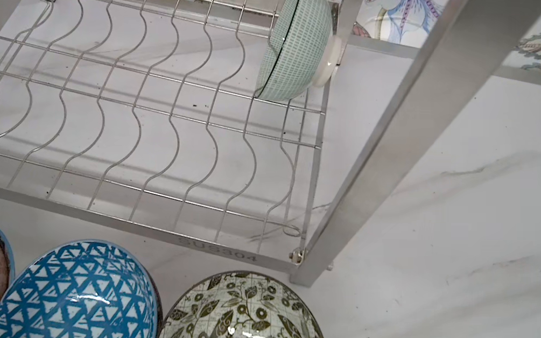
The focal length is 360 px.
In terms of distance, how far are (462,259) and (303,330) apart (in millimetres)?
198

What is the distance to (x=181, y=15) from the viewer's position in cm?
45.0

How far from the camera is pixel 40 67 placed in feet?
1.355

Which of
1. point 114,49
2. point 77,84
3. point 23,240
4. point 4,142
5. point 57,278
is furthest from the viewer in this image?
point 114,49

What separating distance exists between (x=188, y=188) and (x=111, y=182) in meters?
0.073

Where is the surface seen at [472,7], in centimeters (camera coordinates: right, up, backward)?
(5.1, 3.9, -9.8)

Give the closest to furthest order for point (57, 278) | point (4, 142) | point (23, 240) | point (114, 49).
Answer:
point (57, 278) < point (23, 240) < point (4, 142) < point (114, 49)

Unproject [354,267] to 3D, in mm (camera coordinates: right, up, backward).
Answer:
(78, -89, -347)

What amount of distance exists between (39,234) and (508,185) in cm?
48.4

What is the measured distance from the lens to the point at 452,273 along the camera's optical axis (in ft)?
1.166

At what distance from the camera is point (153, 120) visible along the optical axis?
1.288 ft

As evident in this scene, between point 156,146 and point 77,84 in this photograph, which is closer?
point 156,146

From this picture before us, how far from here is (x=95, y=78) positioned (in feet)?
1.350

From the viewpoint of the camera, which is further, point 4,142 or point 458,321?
point 4,142

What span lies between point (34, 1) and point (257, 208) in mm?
396

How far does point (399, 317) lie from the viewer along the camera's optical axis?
331 millimetres

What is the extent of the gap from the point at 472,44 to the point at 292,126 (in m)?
0.304

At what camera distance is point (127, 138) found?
37.8cm

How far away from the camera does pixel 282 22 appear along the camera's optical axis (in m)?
0.401

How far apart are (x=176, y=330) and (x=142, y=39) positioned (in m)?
0.335

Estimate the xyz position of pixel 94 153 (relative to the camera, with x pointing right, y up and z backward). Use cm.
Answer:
(-18.6, 1.5, -36.7)

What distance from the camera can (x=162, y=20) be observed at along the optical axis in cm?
46.3

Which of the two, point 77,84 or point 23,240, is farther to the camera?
point 77,84
